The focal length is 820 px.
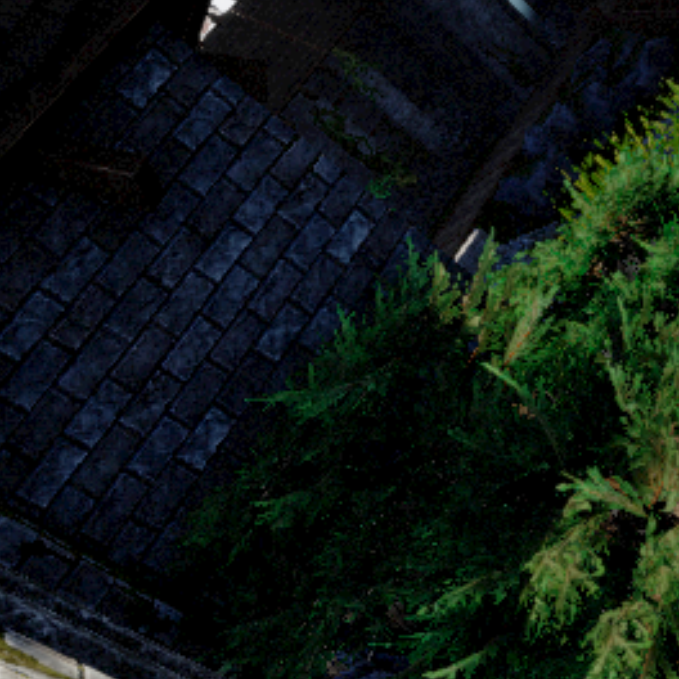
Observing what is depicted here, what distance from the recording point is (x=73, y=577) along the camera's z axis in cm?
388

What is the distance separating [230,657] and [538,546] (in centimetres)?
197

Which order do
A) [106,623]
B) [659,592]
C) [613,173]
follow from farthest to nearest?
[613,173]
[106,623]
[659,592]

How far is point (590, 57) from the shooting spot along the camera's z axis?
23.8m

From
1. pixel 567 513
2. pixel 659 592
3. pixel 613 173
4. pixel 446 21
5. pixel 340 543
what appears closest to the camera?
pixel 659 592

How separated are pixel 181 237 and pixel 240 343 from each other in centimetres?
71

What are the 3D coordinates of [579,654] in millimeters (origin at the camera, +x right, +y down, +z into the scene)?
(676, 890, 2192)

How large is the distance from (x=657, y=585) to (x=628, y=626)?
0.45ft

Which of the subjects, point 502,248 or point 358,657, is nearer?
point 358,657

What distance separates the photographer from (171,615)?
157 inches

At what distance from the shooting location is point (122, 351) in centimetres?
516

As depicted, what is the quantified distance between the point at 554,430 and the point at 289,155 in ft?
11.0

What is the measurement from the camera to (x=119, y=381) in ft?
16.9

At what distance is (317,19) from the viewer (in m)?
28.7

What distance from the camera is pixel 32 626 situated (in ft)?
8.85

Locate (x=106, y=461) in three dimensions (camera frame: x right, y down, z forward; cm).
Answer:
(-125, 71, 507)

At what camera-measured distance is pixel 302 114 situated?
2791 cm

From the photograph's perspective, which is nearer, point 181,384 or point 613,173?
point 613,173

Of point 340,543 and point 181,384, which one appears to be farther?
point 181,384

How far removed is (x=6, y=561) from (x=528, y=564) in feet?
8.05

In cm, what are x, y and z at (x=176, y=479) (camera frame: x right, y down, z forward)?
(-90, 84, 515)

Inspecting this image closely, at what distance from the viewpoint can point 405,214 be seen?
94.2ft

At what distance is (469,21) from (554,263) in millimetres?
24765
